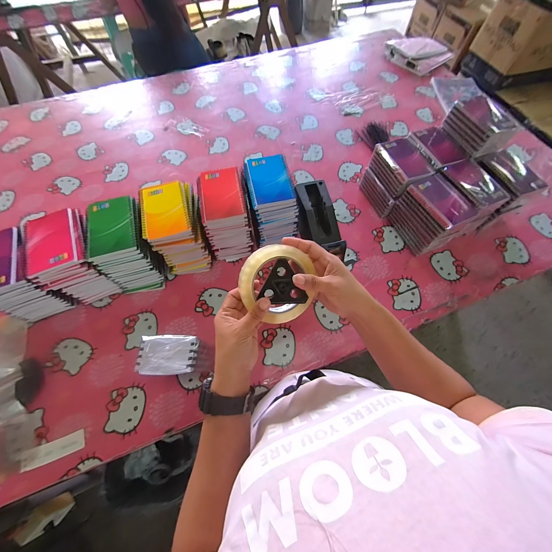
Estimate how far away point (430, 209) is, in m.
0.523
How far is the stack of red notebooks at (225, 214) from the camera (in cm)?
55.4
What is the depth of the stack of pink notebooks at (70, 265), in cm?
51.0
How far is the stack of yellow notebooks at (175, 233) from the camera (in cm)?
54.1
